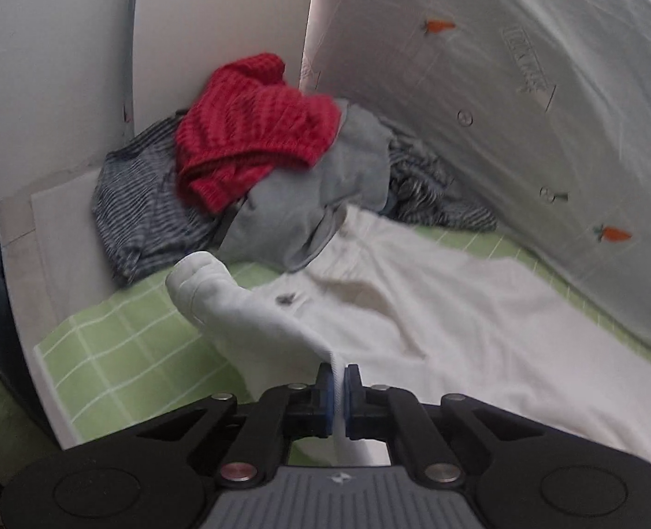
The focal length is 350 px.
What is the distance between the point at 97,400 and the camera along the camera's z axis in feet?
0.762

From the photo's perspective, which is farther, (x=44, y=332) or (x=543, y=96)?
(x=543, y=96)

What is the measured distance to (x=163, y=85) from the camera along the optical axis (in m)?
0.501

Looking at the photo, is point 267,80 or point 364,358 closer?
point 364,358

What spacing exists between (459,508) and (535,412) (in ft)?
0.973

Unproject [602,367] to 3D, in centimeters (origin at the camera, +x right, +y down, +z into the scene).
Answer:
(38.2, 13.4, 36.0)

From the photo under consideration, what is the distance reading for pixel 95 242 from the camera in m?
0.372

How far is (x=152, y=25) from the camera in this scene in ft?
1.372

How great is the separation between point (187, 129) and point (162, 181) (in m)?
0.092

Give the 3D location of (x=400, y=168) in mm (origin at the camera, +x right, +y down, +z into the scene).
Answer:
(104, -136, 475)

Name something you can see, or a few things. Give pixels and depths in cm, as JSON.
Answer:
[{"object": "grey garment", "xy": [312, 193], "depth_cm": 39.3}, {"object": "red knit", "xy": [252, 128], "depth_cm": 40.0}, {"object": "green checked bed sheet", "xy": [108, 346], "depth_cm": 27.3}]

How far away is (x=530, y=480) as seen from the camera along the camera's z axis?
1.92 inches

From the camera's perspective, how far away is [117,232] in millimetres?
352

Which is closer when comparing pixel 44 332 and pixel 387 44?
pixel 44 332

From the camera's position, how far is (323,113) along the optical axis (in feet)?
1.350

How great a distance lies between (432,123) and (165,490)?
64.0 centimetres

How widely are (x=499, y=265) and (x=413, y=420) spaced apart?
1.243ft

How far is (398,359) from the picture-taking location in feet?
0.890
